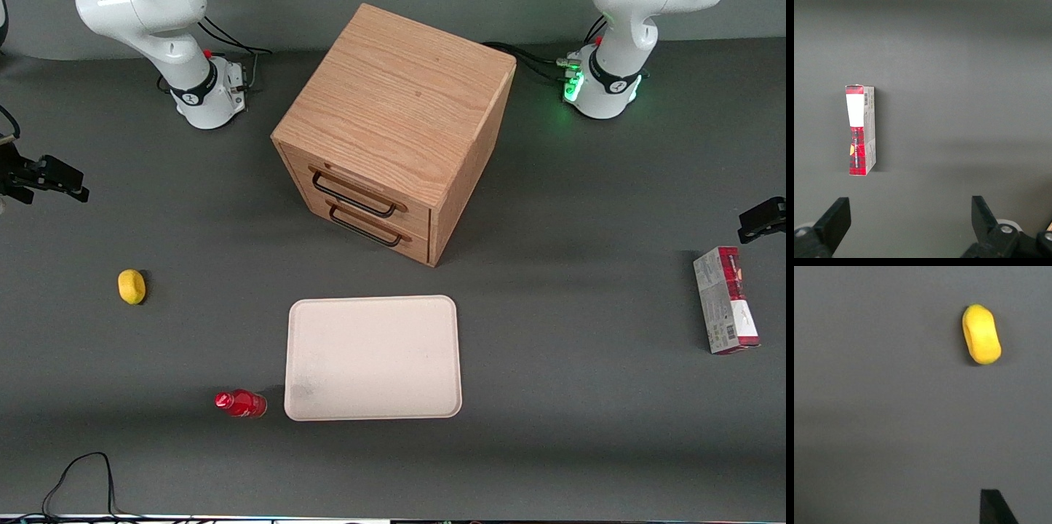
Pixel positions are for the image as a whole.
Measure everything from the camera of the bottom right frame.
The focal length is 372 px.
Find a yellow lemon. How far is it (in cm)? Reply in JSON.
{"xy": [982, 333], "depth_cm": 51.3}
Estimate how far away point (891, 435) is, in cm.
58.9
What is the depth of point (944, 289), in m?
0.540
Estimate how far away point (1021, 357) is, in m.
0.561
